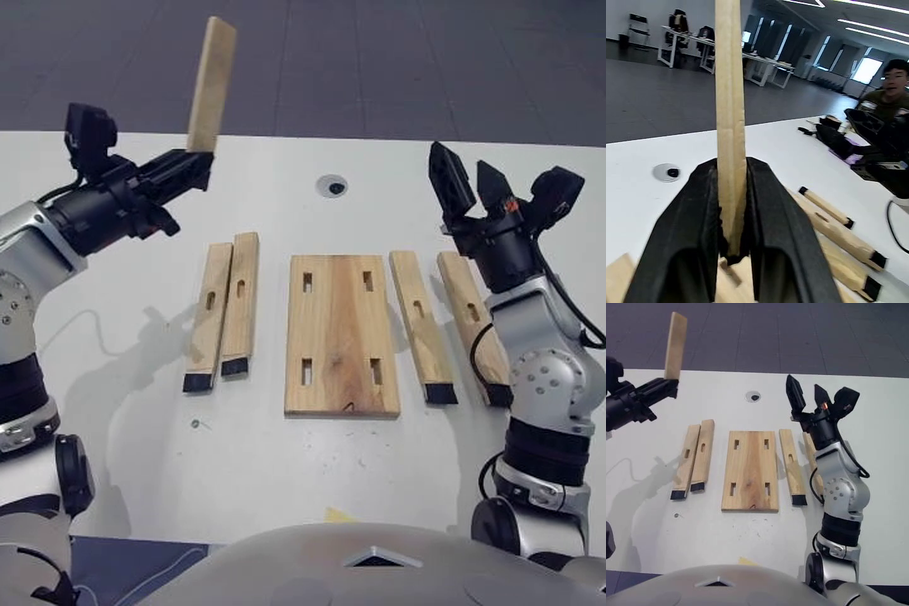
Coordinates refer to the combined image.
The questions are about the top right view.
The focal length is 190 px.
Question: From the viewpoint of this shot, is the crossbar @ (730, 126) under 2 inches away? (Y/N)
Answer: N.

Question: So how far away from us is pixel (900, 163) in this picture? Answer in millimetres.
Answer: 289 millimetres.

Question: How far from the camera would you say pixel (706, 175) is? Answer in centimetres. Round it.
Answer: 7 centimetres.

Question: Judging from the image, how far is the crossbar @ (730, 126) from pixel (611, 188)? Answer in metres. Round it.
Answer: 0.34 metres.

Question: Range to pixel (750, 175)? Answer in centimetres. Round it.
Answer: 7 centimetres.

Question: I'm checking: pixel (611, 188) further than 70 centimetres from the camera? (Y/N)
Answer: N.

